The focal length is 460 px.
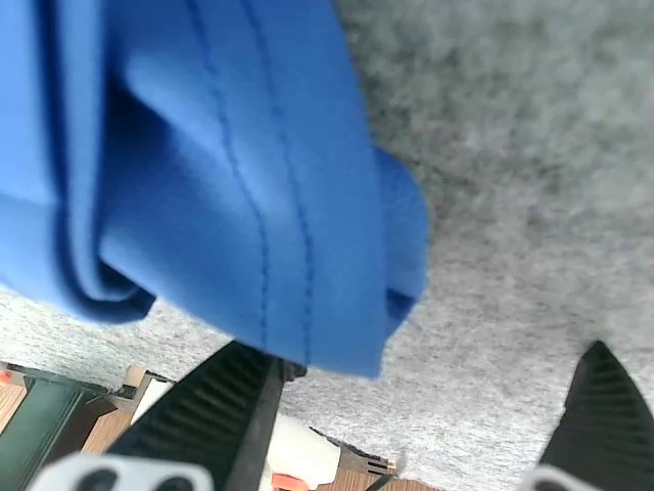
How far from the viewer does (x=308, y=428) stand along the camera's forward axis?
21.0 centimetres

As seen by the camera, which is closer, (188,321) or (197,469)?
(197,469)

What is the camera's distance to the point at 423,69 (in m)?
0.066

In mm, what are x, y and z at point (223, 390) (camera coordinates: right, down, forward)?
(-23, 29, 95)

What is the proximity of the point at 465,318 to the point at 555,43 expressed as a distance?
6.9 cm

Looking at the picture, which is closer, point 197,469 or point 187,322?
point 197,469

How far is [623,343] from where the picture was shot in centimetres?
10.4

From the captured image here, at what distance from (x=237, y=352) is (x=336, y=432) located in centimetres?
11.2

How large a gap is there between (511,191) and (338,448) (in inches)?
7.28

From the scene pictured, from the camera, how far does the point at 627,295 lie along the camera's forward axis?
9.2 centimetres

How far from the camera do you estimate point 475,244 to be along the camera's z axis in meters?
0.091

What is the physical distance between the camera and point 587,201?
7.6 centimetres

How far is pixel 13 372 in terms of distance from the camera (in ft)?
0.903

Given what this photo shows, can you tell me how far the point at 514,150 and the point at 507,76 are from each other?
1.3 cm

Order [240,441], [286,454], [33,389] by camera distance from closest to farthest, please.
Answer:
[240,441], [286,454], [33,389]

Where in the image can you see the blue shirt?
(203, 153)

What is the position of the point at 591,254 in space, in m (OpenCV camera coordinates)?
(0.047, 0.001, 0.085)

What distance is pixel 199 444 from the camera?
8.3cm
